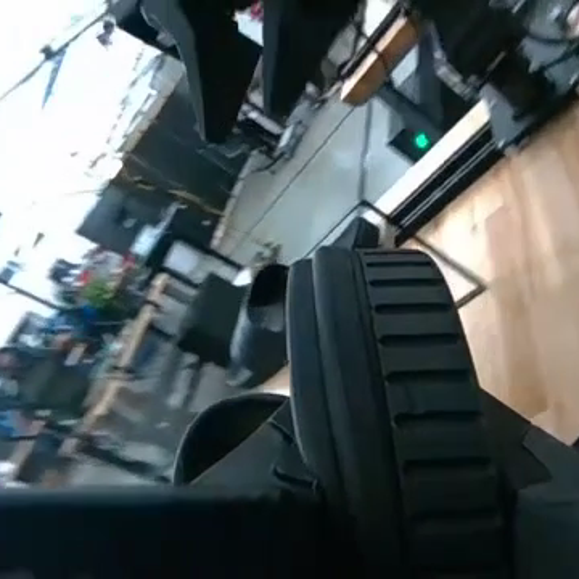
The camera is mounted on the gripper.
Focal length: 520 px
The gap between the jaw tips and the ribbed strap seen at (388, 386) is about four centimetres.
